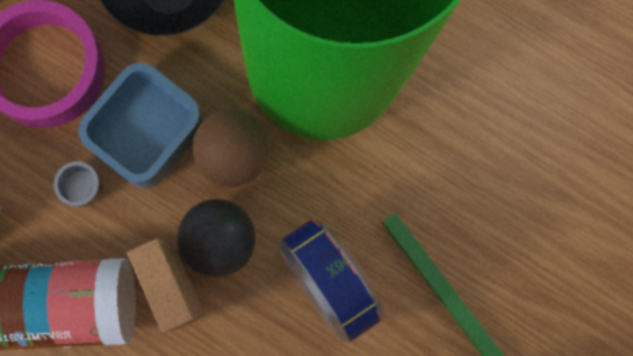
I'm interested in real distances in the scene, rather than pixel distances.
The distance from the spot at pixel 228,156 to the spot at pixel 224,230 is 5.1 cm.
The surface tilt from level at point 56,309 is 7°.
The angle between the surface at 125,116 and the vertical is 90°.
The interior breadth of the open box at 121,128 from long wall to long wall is 5.8 cm.
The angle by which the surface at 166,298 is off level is 0°.
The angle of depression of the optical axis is 78°.
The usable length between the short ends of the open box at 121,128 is 6.6 cm.
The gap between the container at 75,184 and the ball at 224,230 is 7.0 cm.
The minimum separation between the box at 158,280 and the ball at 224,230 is 0.4 cm.
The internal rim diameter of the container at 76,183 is 2.8 cm.
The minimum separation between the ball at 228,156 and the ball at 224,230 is 1.1 cm.
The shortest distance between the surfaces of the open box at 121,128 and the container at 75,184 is 0.9 cm.
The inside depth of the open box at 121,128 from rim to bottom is 2.3 cm.
